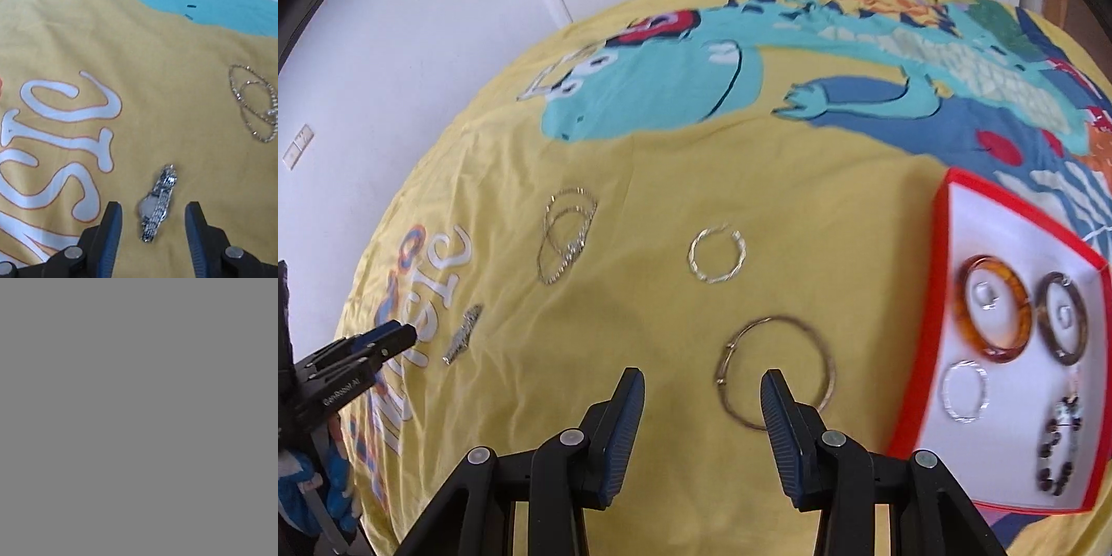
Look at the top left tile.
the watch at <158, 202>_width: 20 mm
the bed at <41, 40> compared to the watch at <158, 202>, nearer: The watch
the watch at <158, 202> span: 54 mm
